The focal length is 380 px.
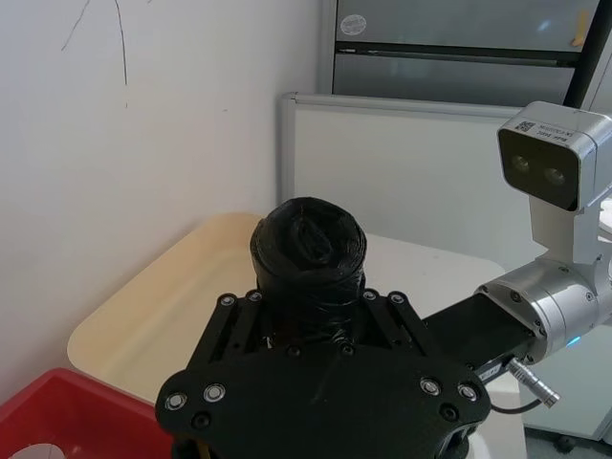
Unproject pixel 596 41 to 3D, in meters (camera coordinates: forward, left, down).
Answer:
(1.138, -0.887, -0.578)

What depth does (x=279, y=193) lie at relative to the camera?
108.8 centimetres

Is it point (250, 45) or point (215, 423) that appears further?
point (250, 45)

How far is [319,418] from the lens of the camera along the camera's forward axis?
113 millimetres

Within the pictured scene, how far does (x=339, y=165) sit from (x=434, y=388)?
883 millimetres

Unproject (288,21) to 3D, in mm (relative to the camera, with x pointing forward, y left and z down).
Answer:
(929, 42, -521)

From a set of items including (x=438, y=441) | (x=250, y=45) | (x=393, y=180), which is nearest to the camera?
(x=438, y=441)

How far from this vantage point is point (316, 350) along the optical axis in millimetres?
133

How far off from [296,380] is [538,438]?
1486 mm

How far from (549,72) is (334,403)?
1467mm

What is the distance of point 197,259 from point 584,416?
1.252 m

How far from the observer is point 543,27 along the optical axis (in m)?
1.166

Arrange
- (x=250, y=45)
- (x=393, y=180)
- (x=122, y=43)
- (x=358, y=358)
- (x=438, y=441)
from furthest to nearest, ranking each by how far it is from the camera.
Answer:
(x=393, y=180), (x=250, y=45), (x=122, y=43), (x=358, y=358), (x=438, y=441)

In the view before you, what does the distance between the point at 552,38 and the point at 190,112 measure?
119.7 cm

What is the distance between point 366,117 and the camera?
35.91 inches

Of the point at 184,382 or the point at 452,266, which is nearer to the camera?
the point at 184,382

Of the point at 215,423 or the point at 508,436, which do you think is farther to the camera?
the point at 508,436

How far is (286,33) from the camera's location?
0.934m

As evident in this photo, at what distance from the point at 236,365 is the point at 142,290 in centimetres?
44.1

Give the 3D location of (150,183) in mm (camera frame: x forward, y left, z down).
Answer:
(534, 220, -68)

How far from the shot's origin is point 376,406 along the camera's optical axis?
0.116 metres

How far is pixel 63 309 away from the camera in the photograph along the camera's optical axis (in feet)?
1.424

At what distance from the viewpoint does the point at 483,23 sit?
1.193 m
